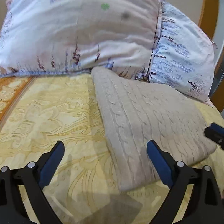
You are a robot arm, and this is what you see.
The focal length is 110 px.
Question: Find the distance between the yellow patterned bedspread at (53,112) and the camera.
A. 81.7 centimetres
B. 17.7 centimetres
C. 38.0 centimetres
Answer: B. 17.7 centimetres

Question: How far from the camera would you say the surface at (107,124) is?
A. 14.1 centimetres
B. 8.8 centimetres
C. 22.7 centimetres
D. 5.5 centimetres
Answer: A. 14.1 centimetres

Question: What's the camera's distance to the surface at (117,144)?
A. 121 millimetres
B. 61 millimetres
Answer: A. 121 millimetres

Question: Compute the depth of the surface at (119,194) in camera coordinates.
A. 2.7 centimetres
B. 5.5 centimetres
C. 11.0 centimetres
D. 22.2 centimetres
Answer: C. 11.0 centimetres

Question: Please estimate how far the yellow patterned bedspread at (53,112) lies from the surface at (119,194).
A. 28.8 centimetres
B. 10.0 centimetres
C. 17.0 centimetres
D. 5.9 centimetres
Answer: C. 17.0 centimetres

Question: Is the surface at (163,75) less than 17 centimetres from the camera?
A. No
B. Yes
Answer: A. No

